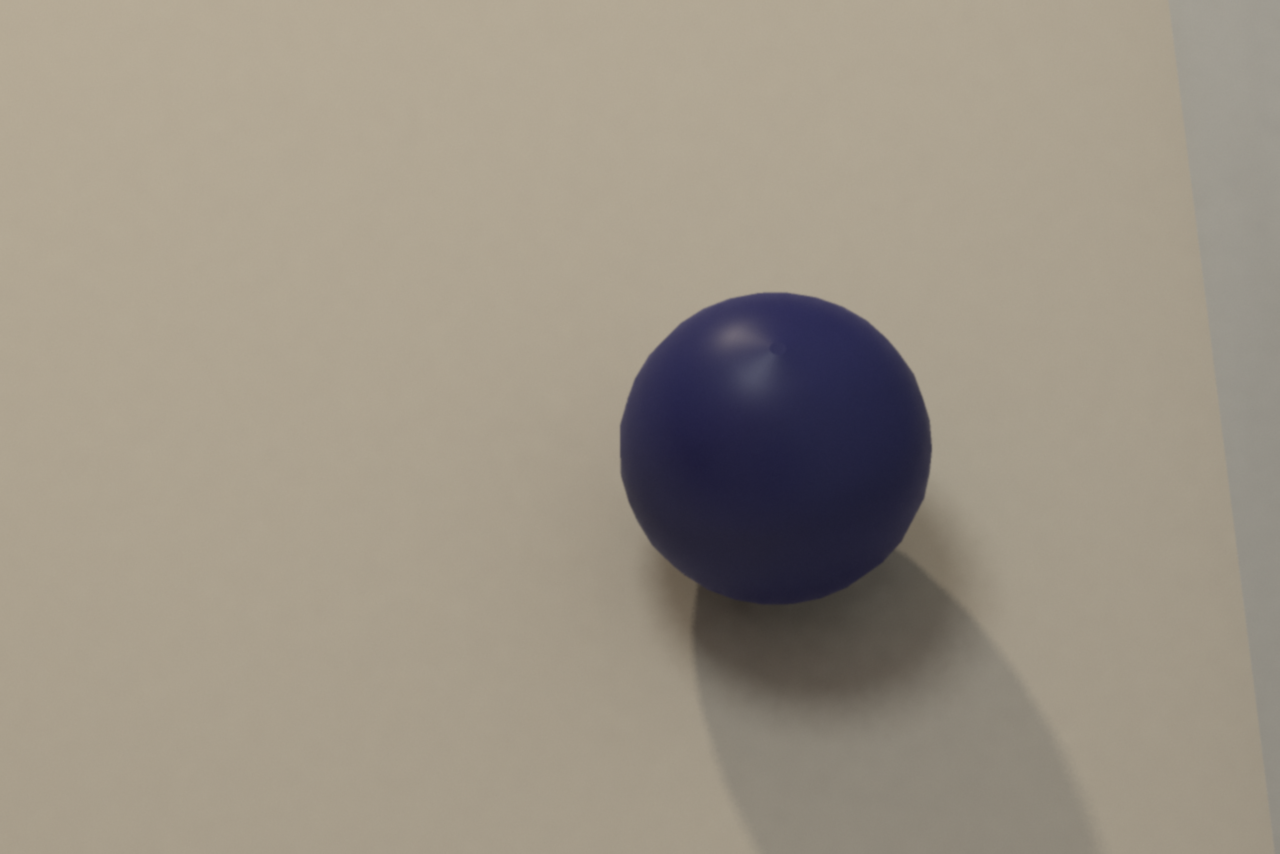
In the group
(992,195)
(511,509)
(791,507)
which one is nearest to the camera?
(791,507)

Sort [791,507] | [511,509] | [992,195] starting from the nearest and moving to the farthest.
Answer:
[791,507] → [511,509] → [992,195]

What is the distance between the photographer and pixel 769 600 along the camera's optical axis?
50.8cm

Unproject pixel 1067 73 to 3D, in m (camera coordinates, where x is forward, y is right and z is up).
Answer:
(0.595, 0.075, 0.062)

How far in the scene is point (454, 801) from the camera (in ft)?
1.653

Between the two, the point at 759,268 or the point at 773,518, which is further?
the point at 759,268

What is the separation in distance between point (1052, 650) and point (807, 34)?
0.137m

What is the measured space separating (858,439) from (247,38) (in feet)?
0.545

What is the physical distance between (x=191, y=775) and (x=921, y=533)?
120 millimetres

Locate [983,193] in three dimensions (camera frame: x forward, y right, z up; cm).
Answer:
(57.7, 5.9, 4.0)

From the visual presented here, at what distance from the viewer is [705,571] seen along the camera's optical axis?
50.3 cm

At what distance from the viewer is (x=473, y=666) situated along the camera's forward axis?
20.42 inches

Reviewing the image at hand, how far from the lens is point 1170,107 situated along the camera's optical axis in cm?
58.9

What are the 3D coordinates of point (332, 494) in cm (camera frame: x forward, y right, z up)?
(54.0, -4.9, -1.1)

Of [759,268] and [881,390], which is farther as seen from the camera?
[759,268]

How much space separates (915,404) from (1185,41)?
0.379 ft

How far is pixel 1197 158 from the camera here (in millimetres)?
571

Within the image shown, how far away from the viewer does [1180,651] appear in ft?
1.701

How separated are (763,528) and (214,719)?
0.090 metres

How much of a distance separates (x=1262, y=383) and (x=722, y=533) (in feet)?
0.278

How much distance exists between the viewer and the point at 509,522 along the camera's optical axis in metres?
0.536

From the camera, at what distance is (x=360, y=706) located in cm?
51.4
